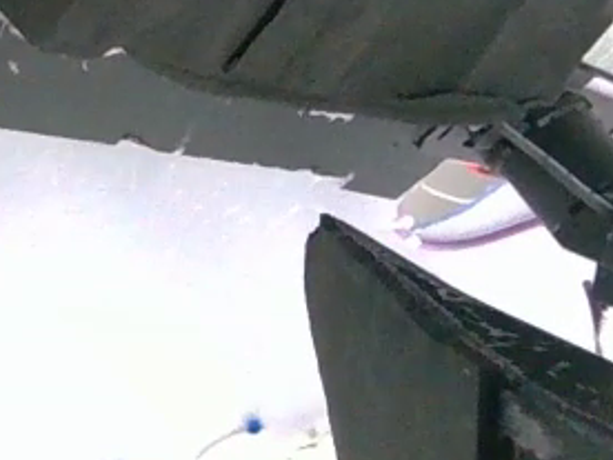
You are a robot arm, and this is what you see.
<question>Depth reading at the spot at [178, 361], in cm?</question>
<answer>Around 68.5 cm</answer>
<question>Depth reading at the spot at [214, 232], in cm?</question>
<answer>Around 54.1 cm</answer>
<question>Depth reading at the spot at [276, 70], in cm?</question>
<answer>Around 42.2 cm</answer>
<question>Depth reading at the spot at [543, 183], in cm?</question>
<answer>Around 60.0 cm</answer>
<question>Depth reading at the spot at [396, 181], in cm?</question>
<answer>Around 60.7 cm</answer>
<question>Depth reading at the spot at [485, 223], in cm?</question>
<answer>Around 75.1 cm</answer>
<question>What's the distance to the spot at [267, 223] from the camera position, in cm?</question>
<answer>Around 56.9 cm</answer>
